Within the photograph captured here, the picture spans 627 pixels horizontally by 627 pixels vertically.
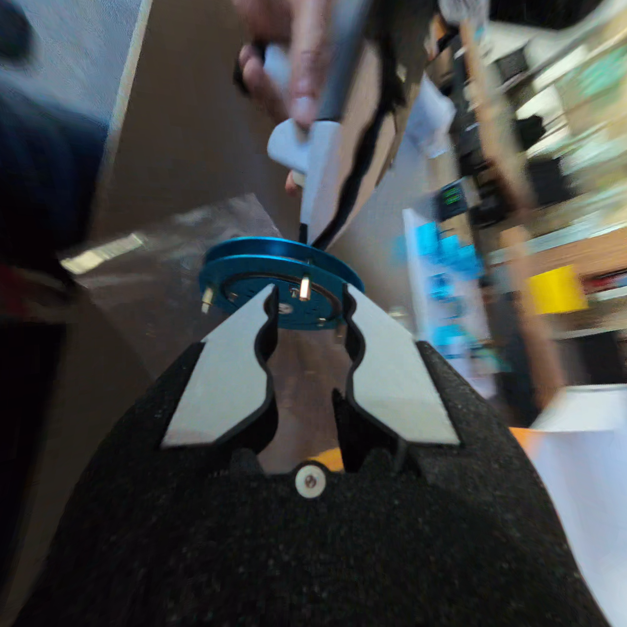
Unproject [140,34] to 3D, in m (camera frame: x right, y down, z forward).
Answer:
(-0.150, -0.242, 0.228)

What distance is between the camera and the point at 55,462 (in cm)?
15.0

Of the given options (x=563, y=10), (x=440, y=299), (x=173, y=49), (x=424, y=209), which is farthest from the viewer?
(x=424, y=209)

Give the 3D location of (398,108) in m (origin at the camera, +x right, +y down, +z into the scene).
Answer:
(0.056, -0.135, 0.174)

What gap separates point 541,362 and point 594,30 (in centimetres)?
533.4

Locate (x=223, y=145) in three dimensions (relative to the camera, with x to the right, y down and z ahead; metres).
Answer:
(-0.090, -0.170, 0.265)

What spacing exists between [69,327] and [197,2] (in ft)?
1.157

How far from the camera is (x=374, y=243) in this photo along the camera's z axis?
41.4cm

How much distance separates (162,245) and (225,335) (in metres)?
0.156

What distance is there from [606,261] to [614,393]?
81.82 inches

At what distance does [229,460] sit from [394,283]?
403mm

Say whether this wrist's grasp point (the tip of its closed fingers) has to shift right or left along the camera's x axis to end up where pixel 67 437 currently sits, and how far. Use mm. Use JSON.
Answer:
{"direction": "left", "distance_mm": 144}

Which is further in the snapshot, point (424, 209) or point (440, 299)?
point (424, 209)

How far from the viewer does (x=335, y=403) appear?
0.948 feet

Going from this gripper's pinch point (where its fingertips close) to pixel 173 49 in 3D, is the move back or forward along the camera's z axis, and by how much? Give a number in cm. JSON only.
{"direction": "forward", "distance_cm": 9.4}

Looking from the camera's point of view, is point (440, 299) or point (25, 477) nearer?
point (25, 477)

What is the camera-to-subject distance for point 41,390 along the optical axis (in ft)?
0.499

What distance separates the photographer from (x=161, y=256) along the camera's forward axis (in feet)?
0.680

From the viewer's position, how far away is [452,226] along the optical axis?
0.672 m

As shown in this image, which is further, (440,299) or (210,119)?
(440,299)

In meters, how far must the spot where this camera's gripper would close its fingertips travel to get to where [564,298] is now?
1.555

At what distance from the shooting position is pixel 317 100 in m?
0.143

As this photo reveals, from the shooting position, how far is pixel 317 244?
160 mm

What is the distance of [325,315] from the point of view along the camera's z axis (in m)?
0.196

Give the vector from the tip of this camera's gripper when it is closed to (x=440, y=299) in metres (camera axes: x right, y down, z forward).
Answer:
(0.245, -0.011, 0.356)

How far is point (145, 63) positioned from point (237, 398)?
1.021ft

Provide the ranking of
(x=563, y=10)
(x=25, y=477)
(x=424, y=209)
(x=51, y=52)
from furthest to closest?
(x=51, y=52) > (x=424, y=209) > (x=25, y=477) > (x=563, y=10)
